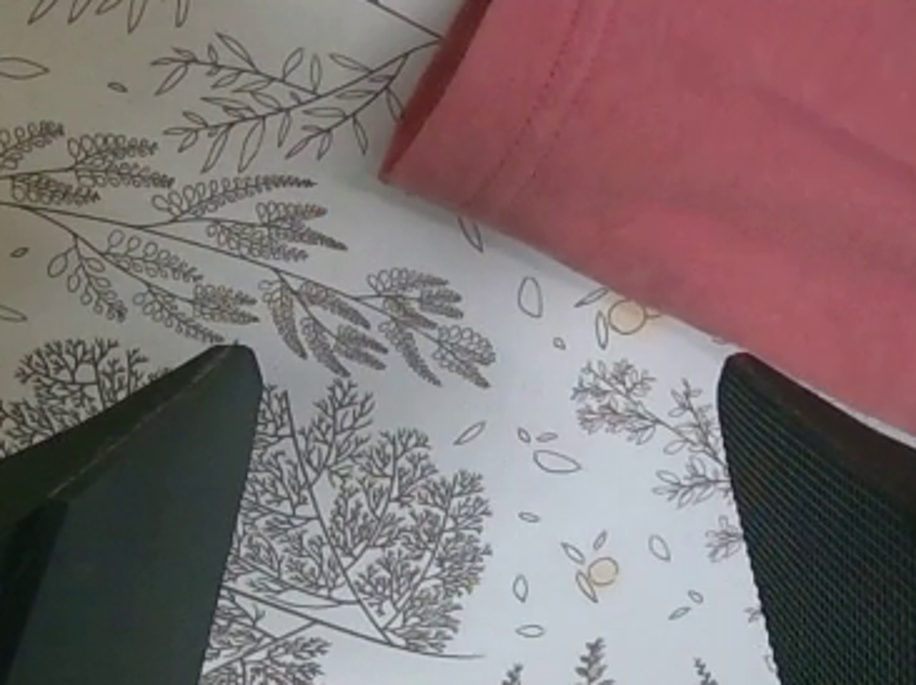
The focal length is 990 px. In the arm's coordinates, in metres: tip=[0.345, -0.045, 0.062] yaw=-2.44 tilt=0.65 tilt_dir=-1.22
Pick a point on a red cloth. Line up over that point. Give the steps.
Red cloth: pixel (877, 41)
Spot straight below the gripper: (421, 286)
Gap right in the picture ≈ 0.095 m
Gap up in the picture ≈ 0.047 m
Picture right, in the arm's axes = (cos(yaw), sin(yaw)) = (cos(-2.44), sin(-2.44)) = (-0.764, -0.645)
Picture up, in the arm's axes = (-sin(yaw), cos(yaw)) = (0.645, -0.764)
Move = gap right × picture right + gap up × picture up = 0.095 × (-0.764, -0.645) + 0.047 × (0.645, -0.764) = (-0.042, -0.097) m
New position = tip + move = (0.345, -0.045) + (-0.042, -0.097) = (0.303, -0.142) m
Distance to move = √((-0.042)² + (-0.097)²) = 0.106 m
Lined up before moving (within 0.02 m)? 0.106 ≥ 0.02, so no
